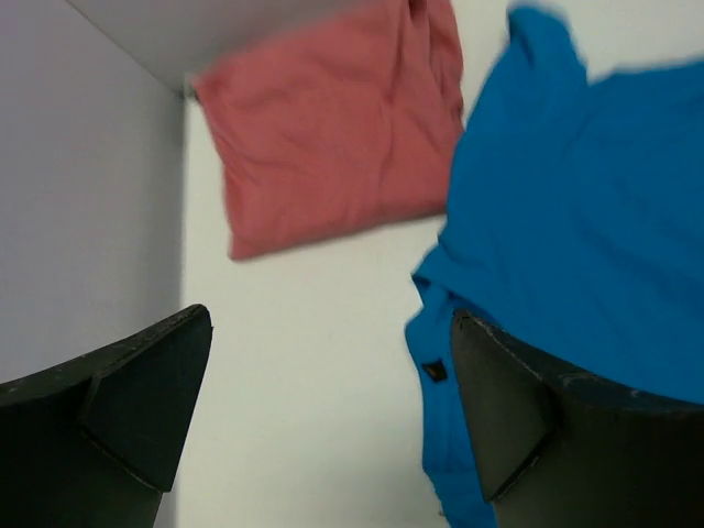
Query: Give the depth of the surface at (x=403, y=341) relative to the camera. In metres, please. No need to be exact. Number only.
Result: 0.37
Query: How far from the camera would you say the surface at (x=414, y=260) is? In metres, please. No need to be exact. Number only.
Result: 0.39
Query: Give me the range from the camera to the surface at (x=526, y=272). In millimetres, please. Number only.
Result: 345
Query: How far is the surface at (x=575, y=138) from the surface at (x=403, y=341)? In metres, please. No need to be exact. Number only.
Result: 0.23
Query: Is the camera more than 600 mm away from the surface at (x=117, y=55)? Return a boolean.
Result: false
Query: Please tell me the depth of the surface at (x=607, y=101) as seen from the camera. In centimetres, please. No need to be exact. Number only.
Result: 36
